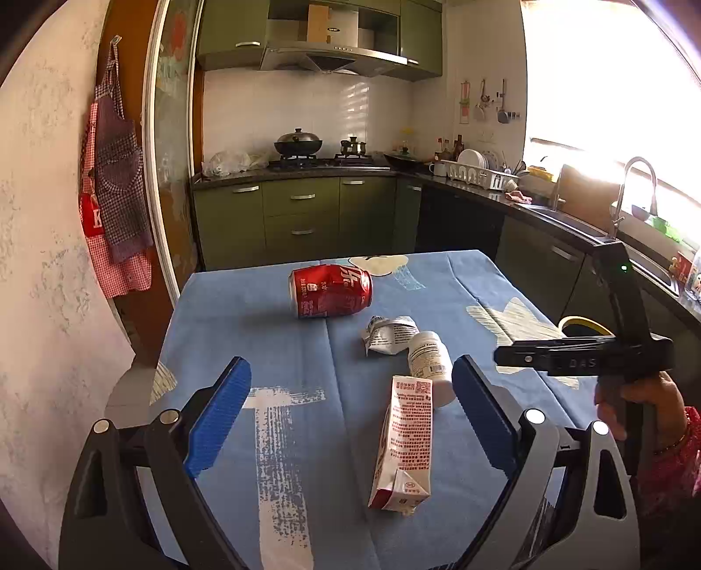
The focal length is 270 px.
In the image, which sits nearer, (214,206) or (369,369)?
(369,369)

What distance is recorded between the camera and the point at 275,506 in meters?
0.160

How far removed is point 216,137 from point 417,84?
5.539 ft

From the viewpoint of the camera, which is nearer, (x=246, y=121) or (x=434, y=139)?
(x=246, y=121)

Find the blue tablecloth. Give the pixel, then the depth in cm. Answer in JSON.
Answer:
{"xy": [285, 342], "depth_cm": 33.8}

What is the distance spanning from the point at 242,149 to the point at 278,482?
2001mm

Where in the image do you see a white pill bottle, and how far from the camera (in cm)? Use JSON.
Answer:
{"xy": [432, 366], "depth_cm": 25.0}

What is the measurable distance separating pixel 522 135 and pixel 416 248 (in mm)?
1027

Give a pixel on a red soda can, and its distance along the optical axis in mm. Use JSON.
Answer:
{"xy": [331, 291], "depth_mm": 353}

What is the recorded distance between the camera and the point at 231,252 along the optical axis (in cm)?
148.9

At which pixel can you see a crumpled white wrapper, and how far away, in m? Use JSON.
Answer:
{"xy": [386, 335], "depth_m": 0.326}

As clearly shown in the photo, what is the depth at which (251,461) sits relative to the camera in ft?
0.640

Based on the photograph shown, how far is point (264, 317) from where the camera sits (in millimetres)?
377

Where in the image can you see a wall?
(57, 307)

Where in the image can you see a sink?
(565, 219)

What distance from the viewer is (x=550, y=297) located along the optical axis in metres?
0.807

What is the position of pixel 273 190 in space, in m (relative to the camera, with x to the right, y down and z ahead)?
(-0.420, -0.561, 1.418)

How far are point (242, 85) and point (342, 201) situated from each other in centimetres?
117.9

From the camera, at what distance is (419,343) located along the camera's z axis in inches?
11.25

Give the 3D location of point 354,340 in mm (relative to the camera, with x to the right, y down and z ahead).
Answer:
(8, 67, 347)

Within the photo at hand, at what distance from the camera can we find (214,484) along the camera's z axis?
166 mm

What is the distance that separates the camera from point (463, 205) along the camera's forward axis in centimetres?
116.7
